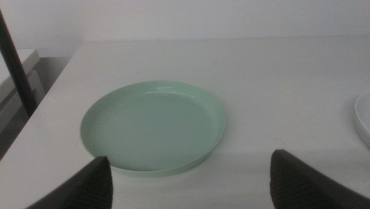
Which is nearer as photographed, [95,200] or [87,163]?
[95,200]

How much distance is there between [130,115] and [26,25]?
0.387 metres

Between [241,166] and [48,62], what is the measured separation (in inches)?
21.19

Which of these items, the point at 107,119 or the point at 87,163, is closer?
the point at 87,163

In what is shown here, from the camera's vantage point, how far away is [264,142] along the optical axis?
12.44 inches

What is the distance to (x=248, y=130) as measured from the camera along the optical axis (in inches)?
13.26

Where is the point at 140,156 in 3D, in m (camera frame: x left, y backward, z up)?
(0.055, -0.300, -0.058)

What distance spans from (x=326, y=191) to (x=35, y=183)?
0.284 m

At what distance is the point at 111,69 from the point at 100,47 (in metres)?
0.122

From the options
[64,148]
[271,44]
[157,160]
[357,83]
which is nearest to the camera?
[157,160]

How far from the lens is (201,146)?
312 mm

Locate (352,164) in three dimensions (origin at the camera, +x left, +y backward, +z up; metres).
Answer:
(-0.179, -0.284, -0.063)

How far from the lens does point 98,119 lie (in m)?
0.356

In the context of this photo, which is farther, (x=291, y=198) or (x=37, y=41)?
(x=37, y=41)

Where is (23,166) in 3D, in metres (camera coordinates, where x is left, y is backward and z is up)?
(0.184, -0.294, -0.068)

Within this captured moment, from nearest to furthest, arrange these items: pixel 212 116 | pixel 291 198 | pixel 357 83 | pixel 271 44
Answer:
pixel 291 198, pixel 212 116, pixel 357 83, pixel 271 44

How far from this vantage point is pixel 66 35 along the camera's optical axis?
0.586 meters

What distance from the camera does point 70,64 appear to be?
0.513 m

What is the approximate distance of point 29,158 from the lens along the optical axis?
30.4cm

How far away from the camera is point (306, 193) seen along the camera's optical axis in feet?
0.288

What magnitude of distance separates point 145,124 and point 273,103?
0.189 m

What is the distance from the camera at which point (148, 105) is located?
15.16 inches

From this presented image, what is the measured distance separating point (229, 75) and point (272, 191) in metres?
0.361
